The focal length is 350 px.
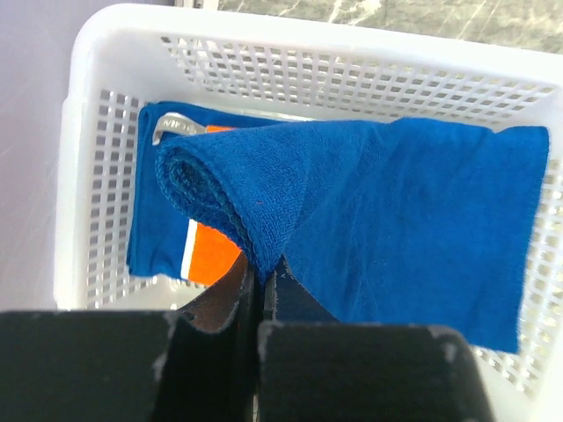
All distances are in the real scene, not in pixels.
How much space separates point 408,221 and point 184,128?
0.606ft

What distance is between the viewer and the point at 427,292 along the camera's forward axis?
0.26 m

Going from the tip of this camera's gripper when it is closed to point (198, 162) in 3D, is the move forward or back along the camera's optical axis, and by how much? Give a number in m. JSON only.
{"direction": "back", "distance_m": 0.030}

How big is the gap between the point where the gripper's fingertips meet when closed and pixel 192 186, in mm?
44

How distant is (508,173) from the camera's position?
23.9cm

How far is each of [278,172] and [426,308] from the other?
188 mm

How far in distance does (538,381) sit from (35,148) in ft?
1.17

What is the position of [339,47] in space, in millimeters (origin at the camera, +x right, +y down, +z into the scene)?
(34, -97, 201)

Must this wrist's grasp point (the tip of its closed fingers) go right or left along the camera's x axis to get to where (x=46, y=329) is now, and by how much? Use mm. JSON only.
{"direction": "left", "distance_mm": 17}

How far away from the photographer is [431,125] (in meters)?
0.24

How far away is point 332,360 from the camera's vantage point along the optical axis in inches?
1.22

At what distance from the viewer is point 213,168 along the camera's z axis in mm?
114

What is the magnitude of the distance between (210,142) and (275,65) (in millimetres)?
135

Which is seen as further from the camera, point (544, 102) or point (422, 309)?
point (422, 309)

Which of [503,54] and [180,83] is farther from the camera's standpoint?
[180,83]

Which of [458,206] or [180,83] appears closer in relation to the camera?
[458,206]

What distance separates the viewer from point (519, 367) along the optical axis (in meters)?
0.24

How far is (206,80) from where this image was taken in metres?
0.27

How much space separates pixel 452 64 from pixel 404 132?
5.4 centimetres

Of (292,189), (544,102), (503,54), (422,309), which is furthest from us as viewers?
(422,309)

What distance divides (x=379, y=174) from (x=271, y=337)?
8.89 inches

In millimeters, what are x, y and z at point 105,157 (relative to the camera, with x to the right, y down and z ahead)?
(-124, -39, 242)

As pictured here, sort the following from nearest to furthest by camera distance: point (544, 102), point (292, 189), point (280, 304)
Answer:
point (280, 304) → point (292, 189) → point (544, 102)

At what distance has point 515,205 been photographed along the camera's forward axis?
0.24m

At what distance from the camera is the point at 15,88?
0.621 feet

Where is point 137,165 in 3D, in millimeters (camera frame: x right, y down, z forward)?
(-111, -37, 266)

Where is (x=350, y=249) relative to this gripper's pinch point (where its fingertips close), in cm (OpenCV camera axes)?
(5.6, 0.8, 9.6)
